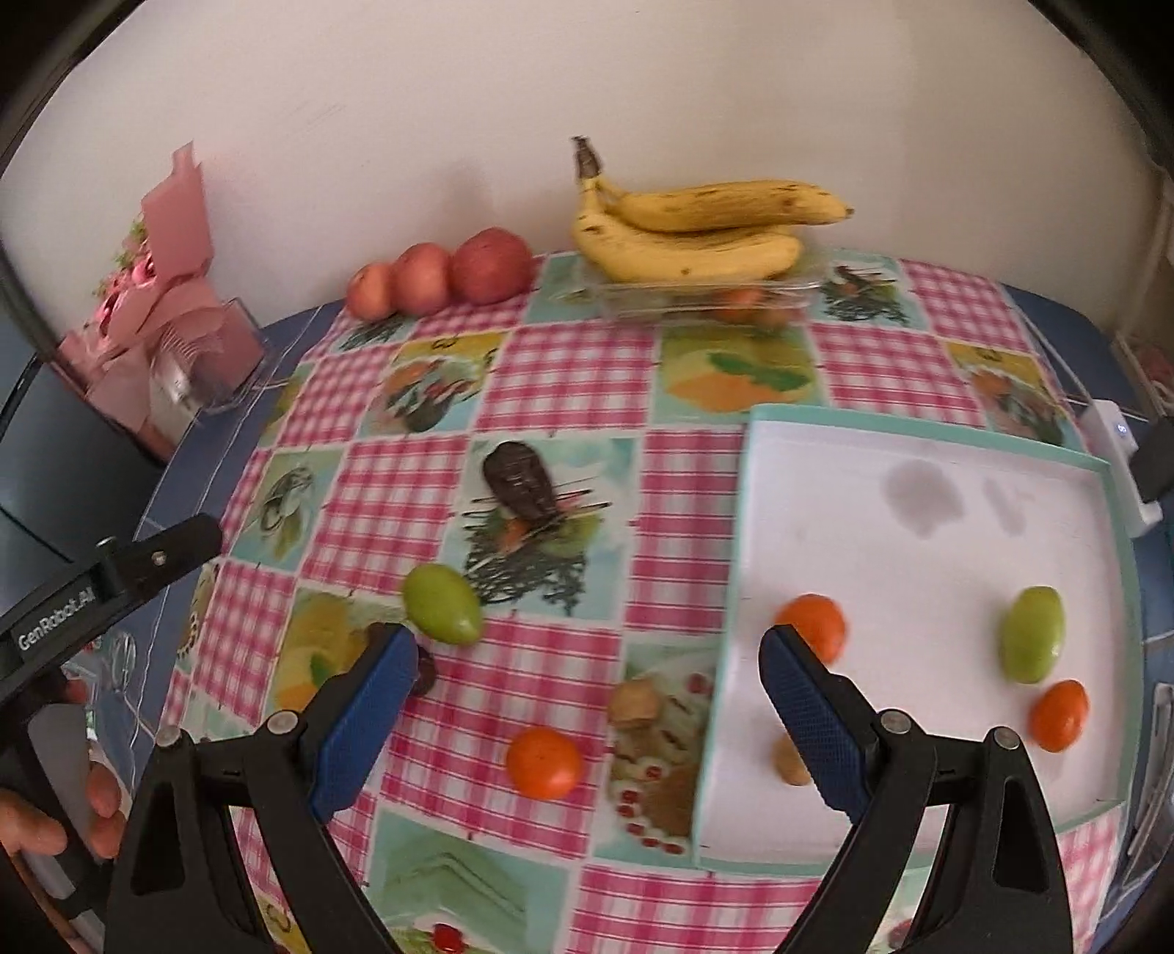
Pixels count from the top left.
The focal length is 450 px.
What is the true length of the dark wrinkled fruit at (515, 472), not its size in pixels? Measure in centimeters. about 5.4 cm
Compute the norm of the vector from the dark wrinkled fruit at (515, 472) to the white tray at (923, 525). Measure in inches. about 9.3 in
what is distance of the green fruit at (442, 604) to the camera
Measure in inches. about 8.7 in
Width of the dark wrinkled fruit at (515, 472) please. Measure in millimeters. about 32 mm
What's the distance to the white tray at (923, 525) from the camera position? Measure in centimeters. about 19.9 cm
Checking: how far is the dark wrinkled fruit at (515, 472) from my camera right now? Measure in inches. about 10.0 in
